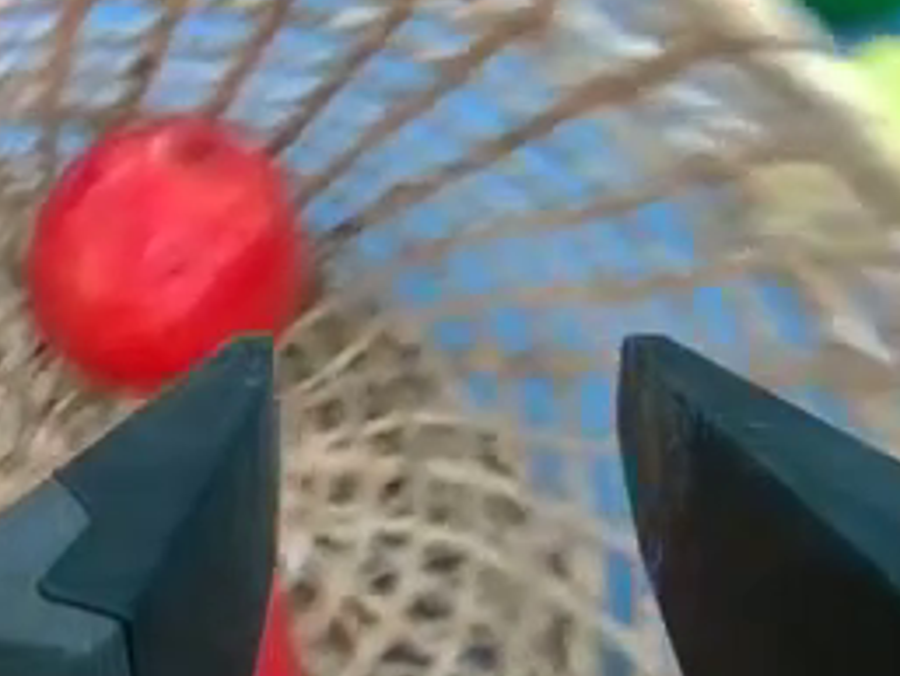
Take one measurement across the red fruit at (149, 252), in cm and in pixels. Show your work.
True size ≈ 8.1 cm
Endpoints: (29, 308), (287, 190)
Apparent size = √((287 − 29)² + (308 − 190)²) = 284 px
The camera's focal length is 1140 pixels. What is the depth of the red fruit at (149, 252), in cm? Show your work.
Depth = focal length × true size ÷ apparent size = 1140 × 8.1 ÷ 284 = 32.5 cm
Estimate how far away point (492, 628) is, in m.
0.33
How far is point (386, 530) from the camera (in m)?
0.35
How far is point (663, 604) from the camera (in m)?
0.09
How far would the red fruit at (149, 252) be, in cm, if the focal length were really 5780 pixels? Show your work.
Depth = focal length × true size ÷ apparent size = 5780 × 8.1 ÷ 284 = 164.9 cm
